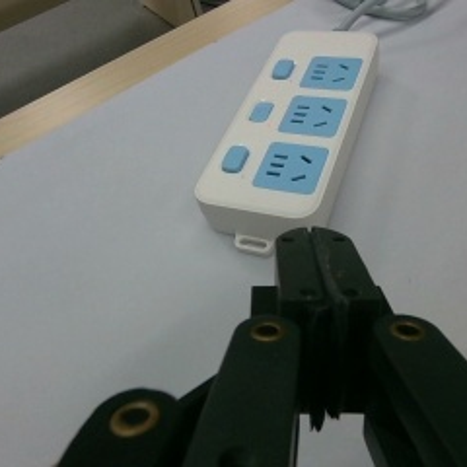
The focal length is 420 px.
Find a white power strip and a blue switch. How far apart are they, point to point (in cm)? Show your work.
White power strip: at (271, 176), depth ≈ 22.7 cm
Blue switch: at (238, 154), depth ≈ 23.8 cm
Difference across the image ≈ 2.3 cm
Depth difference = 23.8 - 22.7 = 1.1 cm
Total distance = sqrt(difference across the image^2 + depth difference^2) = sqrt(2.3^2 + 1.1^2) = 2.5 cm
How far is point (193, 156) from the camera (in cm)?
29.2
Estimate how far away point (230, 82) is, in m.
0.339
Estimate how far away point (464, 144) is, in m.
0.262
